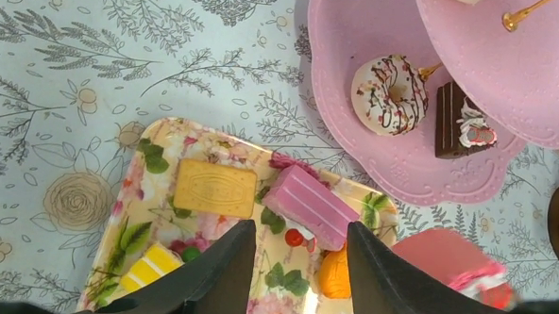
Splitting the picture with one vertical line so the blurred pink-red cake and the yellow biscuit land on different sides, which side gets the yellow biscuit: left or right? left
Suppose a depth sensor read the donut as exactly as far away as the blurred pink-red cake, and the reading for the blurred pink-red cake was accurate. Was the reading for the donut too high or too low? too low
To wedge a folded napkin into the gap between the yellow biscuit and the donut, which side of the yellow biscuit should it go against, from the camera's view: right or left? right
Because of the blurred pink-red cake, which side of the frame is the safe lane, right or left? left
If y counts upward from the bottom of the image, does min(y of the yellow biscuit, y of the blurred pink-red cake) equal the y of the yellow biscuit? no
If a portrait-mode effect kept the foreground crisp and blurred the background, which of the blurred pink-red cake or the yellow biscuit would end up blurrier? the yellow biscuit
